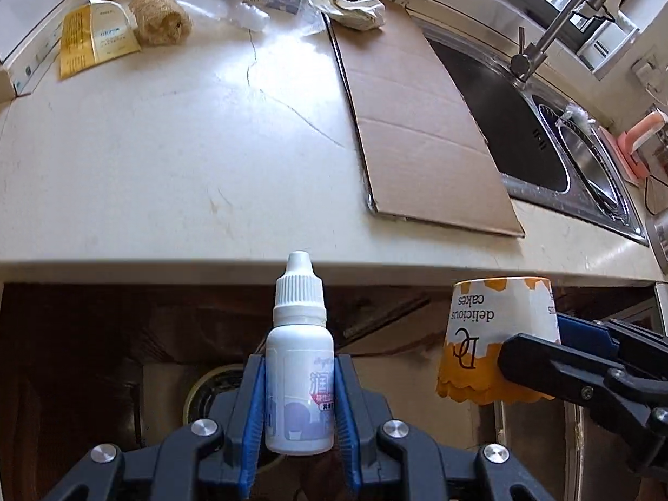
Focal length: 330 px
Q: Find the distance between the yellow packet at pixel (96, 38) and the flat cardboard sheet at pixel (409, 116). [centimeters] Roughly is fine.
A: 36 cm
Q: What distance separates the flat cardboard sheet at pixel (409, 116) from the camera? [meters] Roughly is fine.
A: 0.28 m
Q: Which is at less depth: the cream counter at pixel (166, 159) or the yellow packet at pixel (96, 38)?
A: the cream counter
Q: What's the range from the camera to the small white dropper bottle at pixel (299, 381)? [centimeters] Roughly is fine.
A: 10 cm
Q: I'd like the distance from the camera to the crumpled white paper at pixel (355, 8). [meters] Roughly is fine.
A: 0.30 m
